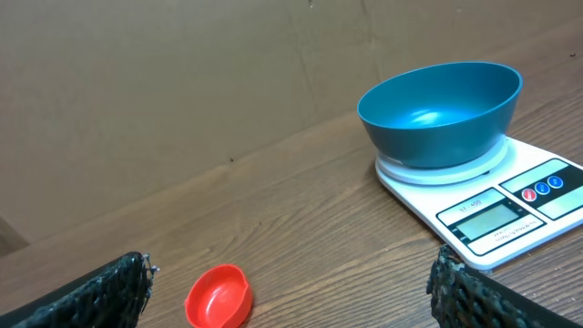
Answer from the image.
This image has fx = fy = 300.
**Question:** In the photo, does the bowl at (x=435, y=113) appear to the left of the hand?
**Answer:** no

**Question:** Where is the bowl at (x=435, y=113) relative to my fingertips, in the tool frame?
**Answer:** right by 19.3cm / down by 4.1cm / forward by 31.9cm

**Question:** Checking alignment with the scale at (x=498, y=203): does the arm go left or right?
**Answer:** right

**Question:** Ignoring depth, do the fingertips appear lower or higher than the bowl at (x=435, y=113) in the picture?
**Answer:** lower

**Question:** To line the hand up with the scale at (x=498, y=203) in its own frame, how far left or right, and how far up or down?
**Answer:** right by 19.3cm / down by 8.1cm

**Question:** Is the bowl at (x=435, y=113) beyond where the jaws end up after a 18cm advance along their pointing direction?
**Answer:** yes

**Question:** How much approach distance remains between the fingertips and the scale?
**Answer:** approximately 16.1cm

